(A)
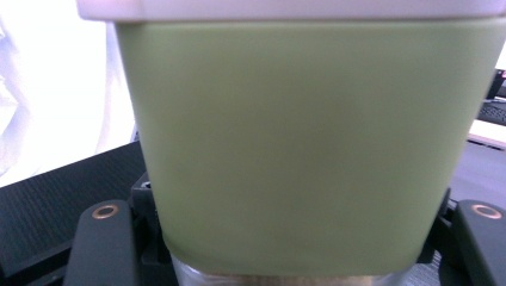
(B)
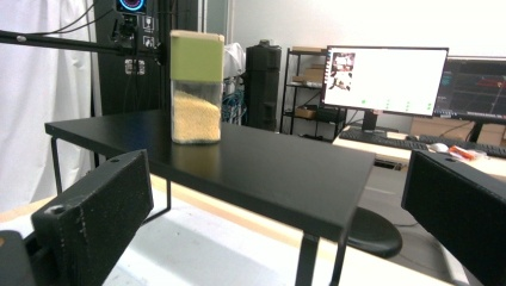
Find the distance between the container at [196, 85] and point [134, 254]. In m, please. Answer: 0.3 m
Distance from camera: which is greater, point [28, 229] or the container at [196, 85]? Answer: Point [28, 229]
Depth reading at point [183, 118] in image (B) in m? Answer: 0.3 m
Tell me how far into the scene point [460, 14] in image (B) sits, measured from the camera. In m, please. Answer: 2.3 m
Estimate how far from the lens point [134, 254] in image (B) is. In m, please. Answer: 0.4 m
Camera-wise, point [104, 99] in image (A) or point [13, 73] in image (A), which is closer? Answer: Point [13, 73] in image (A)
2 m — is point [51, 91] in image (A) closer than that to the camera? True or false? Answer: True
